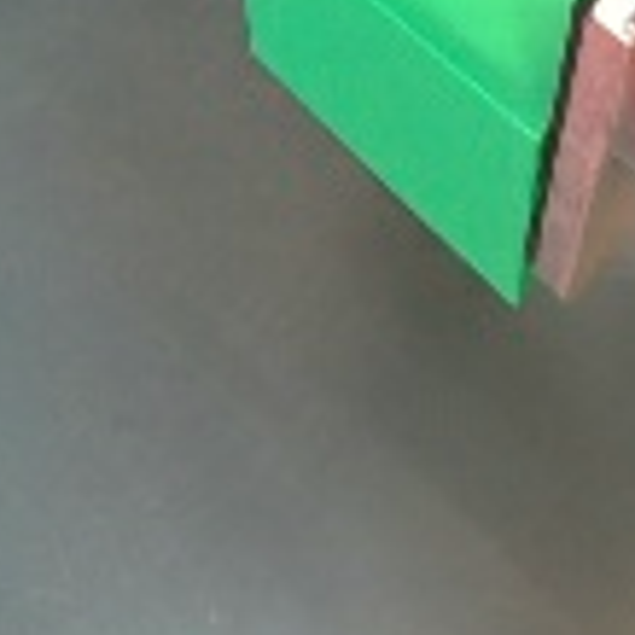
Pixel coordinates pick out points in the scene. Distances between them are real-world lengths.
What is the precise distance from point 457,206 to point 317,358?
0.258 feet

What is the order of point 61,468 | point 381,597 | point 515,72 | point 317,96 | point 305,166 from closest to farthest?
1. point 515,72
2. point 317,96
3. point 381,597
4. point 61,468
5. point 305,166

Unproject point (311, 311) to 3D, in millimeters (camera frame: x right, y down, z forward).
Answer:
(-1, -1, 224)

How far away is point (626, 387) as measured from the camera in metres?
0.20

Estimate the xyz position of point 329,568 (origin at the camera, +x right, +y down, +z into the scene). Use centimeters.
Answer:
(0.3, 4.0, 19.7)

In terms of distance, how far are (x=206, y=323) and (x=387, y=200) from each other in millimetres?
52

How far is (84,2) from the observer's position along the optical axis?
28.0 cm

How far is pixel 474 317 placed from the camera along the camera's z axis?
0.22 meters

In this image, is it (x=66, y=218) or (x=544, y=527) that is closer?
(x=544, y=527)

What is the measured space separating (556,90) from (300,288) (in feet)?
0.37

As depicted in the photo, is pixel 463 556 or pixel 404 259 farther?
pixel 404 259

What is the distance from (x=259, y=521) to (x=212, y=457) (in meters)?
0.02

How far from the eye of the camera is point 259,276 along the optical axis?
230 millimetres

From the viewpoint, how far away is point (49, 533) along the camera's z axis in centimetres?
20.9

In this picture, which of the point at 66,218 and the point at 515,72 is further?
the point at 66,218

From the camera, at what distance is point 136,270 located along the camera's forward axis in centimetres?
23.6

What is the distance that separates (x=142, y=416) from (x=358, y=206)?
67mm

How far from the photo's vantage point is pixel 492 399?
8.21 inches

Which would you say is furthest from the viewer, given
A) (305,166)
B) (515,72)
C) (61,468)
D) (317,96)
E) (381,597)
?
(305,166)

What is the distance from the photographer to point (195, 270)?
0.23 m

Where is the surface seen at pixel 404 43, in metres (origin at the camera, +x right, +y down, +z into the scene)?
(0.013, -0.031, 0.136)

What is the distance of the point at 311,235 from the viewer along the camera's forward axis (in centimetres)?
23.3

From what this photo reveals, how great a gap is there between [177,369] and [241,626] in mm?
51
